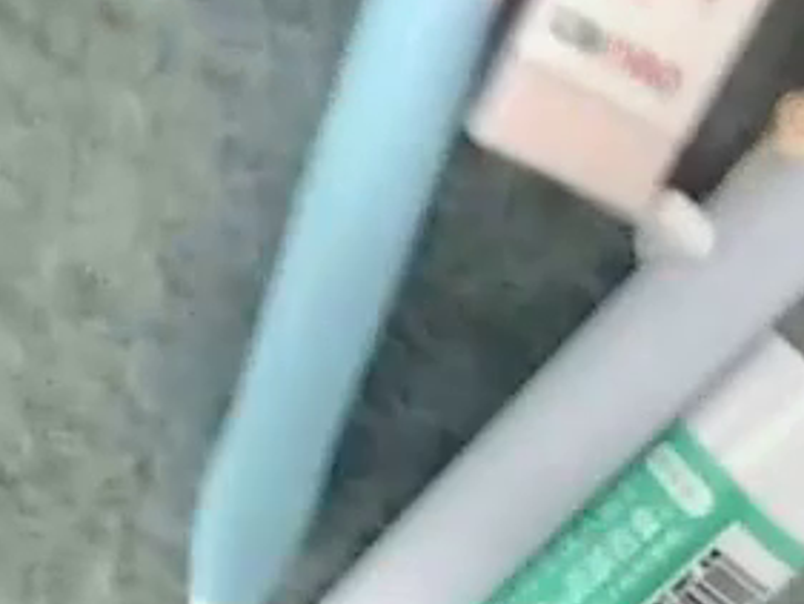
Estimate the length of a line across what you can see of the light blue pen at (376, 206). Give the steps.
Physical size ≈ 1.1 cm
Edge pixels: (302, 180), (418, 222)
Apparent size = √((418 − 302)² + (222 − 180)²) = 123 px
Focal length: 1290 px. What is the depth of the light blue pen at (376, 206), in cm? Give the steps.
Distance from the camera = focal length × physical size ÷ apparent size = 1290 × 1.1 ÷ 123 = 11.5 cm
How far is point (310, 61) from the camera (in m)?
0.12
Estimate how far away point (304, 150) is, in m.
0.12
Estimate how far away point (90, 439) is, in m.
0.13
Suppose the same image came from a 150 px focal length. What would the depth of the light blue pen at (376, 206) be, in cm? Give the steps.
Distance from the camera = focal length × physical size ÷ apparent size = 150 × 1.1 ÷ 123 = 1.3 cm
